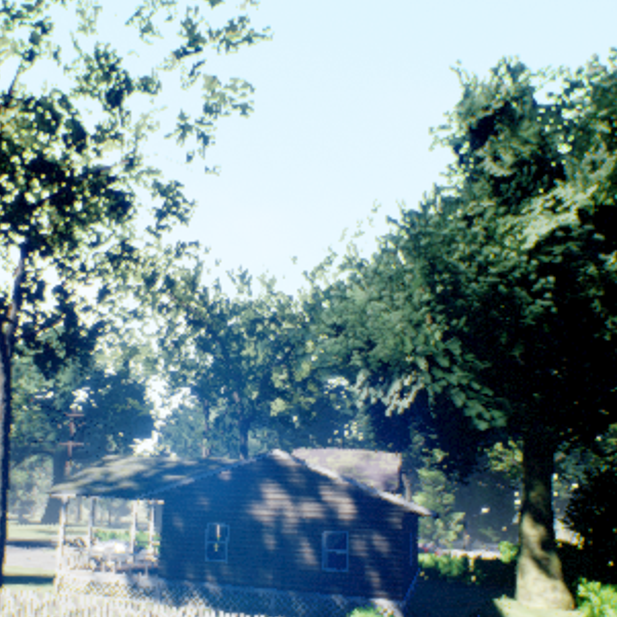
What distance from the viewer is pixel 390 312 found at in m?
35.1

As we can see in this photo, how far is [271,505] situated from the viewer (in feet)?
87.0

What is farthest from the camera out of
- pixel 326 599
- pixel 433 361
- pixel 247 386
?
pixel 247 386

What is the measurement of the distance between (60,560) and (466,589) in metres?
26.8

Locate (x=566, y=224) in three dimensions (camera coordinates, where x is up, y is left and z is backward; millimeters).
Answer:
(2768, -9053, -25481)

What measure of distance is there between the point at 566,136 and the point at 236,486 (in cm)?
2405

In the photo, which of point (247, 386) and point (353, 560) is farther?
point (247, 386)

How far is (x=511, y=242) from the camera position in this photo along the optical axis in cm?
2668

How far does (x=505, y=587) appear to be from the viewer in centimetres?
4544

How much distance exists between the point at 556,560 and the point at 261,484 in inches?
608

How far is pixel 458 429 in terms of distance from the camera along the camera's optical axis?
33922mm

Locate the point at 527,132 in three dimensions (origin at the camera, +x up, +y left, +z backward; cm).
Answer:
(716, -901, -3038)

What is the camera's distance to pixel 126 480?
2935 centimetres

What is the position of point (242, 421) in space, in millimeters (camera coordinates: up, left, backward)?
(-8750, 5146, -48734)

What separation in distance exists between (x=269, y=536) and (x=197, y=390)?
102 ft

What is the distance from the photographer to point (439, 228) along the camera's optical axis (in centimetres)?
2714

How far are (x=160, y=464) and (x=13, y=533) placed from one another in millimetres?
52643

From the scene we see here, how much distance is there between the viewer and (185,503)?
27.2 meters

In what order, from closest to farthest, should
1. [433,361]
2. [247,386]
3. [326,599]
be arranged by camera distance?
[326,599] < [433,361] < [247,386]

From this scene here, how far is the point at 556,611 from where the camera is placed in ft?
97.3

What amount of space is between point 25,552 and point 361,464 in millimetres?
34334

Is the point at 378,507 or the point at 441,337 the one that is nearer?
the point at 378,507

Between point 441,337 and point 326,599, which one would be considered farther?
point 441,337
